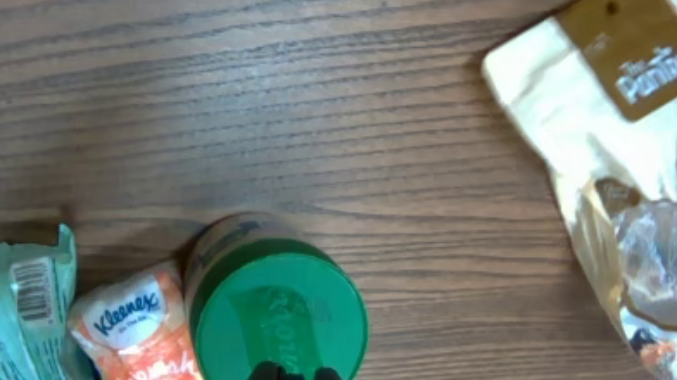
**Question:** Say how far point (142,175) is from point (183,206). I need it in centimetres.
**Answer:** 2.5 centimetres.

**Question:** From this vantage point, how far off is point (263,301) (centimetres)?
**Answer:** 20.0 centimetres.

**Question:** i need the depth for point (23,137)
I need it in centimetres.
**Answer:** 24.4 centimetres.

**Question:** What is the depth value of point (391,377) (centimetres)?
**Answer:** 31.6 centimetres.

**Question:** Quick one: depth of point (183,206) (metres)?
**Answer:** 0.270 metres.

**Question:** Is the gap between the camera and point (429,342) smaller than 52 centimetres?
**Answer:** Yes.

